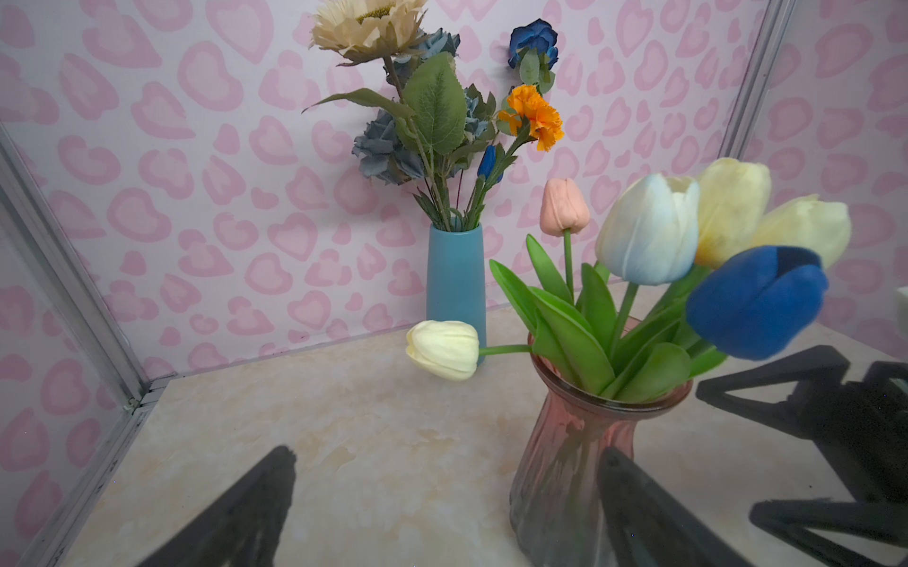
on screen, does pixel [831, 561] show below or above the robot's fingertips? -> below
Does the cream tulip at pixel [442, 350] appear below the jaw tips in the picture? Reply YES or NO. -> NO
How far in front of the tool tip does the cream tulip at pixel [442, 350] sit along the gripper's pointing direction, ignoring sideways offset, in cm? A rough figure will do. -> 11
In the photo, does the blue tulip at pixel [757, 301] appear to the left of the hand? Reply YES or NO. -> NO
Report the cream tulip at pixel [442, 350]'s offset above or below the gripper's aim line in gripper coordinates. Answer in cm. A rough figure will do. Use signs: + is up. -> -5
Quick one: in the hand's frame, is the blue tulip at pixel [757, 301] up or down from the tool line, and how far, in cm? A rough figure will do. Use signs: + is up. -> 3
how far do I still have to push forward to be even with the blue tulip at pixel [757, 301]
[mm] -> 43
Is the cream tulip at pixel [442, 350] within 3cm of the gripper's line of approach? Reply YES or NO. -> NO
